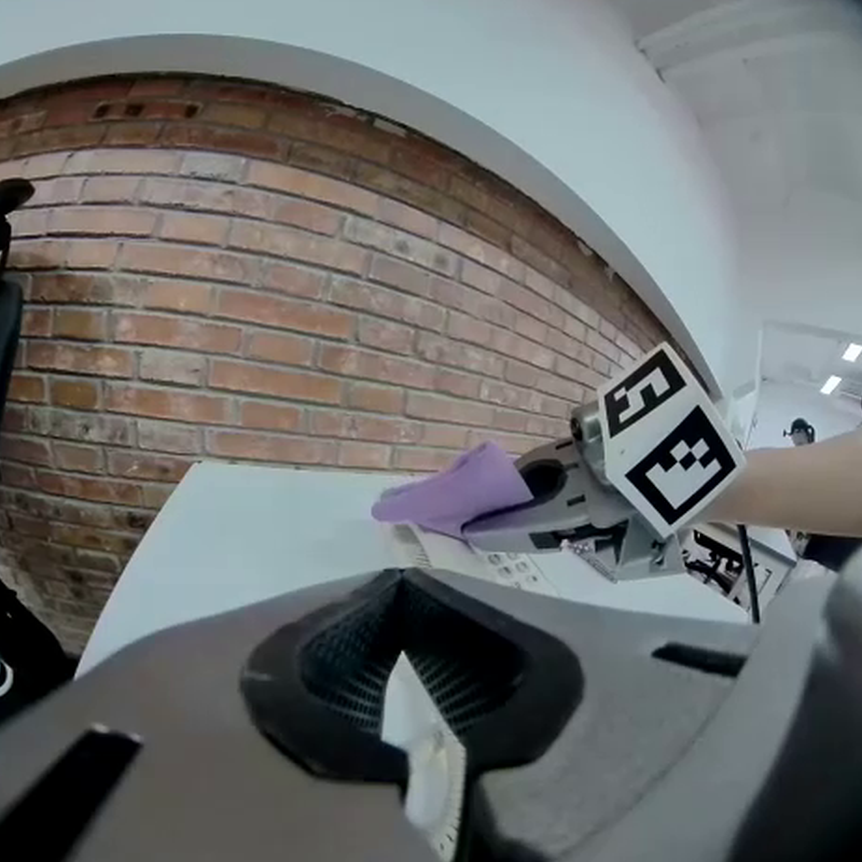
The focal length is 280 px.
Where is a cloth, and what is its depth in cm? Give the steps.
Position in the image: (446, 495)
Edge pixels: (405, 523), (517, 468)
Apparent span = √((517 - 405)² + (523 - 468)²) = 125 px
Real span ≈ 9.8 cm
Depth = focal length × real span / apparent span = 280 × 9.8 / 125 = 22.0 cm
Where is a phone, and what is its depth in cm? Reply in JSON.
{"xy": [527, 571], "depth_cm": 27.9}
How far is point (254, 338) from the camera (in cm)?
42.9
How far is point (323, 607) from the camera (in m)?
0.073
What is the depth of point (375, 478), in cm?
56.0
